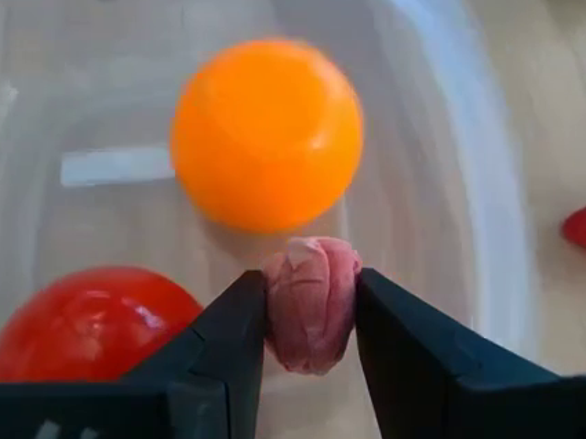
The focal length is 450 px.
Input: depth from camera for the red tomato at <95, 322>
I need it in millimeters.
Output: It's roughly 98 mm from the lens.
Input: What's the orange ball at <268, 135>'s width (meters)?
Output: Just about 0.053 m.
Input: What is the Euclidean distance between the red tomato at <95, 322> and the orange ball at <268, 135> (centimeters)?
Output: Around 6.0 cm, point to point.
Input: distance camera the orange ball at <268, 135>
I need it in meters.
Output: About 0.114 m from the camera.
